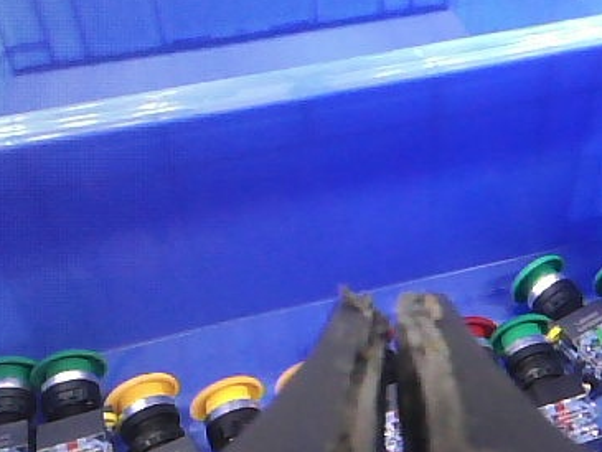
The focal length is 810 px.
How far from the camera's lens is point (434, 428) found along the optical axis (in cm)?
8.9

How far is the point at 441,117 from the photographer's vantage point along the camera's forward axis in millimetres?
424

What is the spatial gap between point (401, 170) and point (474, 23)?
292mm

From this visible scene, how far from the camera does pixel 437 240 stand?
19.31 inches

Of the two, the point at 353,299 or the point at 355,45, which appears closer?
the point at 353,299

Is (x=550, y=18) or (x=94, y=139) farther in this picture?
(x=550, y=18)

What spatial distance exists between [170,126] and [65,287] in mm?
117

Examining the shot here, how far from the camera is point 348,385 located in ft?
0.33

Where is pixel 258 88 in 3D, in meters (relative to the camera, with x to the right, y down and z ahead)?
(-0.021, -0.069, 0.405)

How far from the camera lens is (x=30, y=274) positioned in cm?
44.2

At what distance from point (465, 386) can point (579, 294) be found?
15.39 inches

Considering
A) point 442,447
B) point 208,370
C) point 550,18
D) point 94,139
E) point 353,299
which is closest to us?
point 442,447

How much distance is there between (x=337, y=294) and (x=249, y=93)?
15.5cm

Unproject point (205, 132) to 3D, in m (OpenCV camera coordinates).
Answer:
(-0.047, -0.046, 0.401)

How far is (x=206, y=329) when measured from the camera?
19.65 inches

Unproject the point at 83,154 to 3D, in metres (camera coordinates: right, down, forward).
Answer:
(-0.103, -0.035, 0.397)

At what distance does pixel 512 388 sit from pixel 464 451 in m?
0.02

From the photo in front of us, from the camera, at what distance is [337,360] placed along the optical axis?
10.7 centimetres

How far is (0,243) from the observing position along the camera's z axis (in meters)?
0.42

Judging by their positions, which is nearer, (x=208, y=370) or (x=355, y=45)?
(x=208, y=370)

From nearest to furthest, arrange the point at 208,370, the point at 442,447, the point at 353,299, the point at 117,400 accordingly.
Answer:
1. the point at 442,447
2. the point at 353,299
3. the point at 117,400
4. the point at 208,370

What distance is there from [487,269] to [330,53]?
281 millimetres

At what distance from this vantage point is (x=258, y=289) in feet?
1.60
